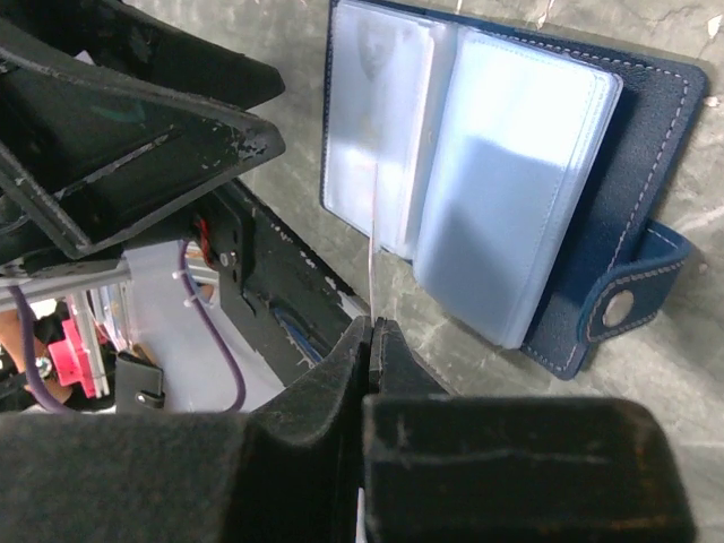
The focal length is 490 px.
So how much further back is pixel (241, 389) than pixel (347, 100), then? 18.3 cm, approximately.
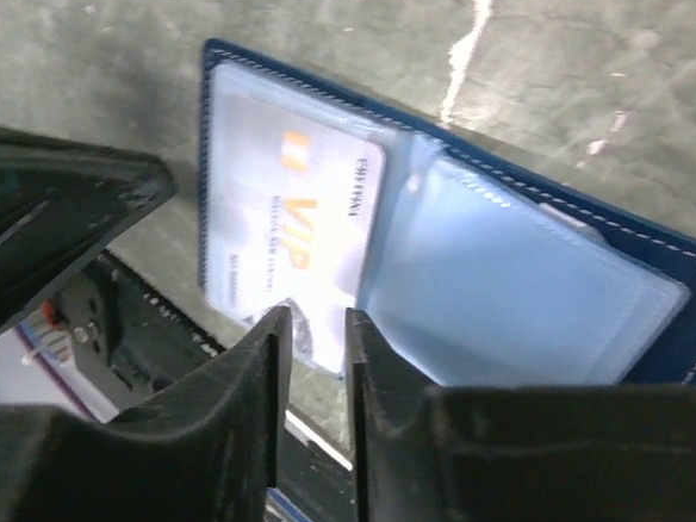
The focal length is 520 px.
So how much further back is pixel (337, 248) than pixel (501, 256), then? 3.2 cm, approximately.
